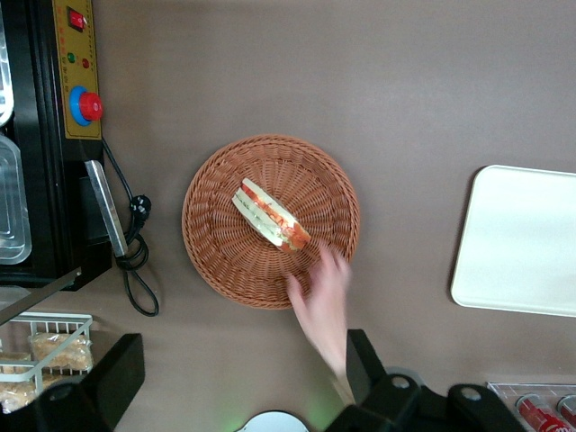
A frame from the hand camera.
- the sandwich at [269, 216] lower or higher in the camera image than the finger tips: higher
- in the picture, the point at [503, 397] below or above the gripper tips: below
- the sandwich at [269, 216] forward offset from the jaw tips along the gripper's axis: 364 millimetres
